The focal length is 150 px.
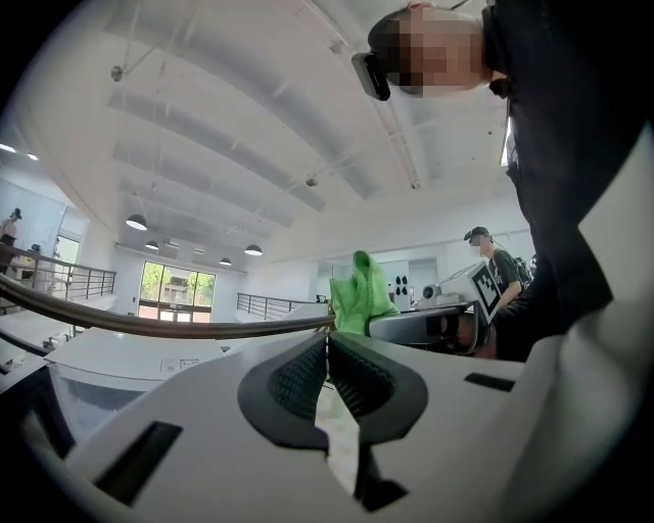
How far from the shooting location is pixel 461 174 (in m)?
2.28

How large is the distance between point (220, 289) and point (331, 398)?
638.4 centimetres

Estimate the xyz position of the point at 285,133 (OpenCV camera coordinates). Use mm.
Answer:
(-669, -2073, 2100)

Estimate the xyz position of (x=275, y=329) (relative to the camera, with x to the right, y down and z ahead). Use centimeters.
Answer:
(-30.2, 41.9, 84.9)

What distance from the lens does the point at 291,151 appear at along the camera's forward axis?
248.6cm

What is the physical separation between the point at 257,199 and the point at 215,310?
4571 mm

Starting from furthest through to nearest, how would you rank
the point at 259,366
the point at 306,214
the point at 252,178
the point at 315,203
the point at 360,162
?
the point at 306,214, the point at 315,203, the point at 252,178, the point at 360,162, the point at 259,366

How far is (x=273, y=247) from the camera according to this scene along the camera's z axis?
5166 mm

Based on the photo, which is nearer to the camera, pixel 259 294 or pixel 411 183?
pixel 411 183

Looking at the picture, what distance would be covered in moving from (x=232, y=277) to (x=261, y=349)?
6760 millimetres

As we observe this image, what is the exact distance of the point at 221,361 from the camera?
62mm

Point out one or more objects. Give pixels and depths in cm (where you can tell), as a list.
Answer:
- railing (61,275)
- bright window (180,289)
- high white beamed ceiling (254,122): 186.1 cm

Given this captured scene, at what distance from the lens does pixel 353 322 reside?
145 mm

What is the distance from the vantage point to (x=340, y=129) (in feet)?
6.58

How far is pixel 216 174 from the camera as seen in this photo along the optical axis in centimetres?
279.4

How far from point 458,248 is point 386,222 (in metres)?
1.98

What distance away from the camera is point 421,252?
12.772 ft

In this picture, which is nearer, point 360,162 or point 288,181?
point 360,162
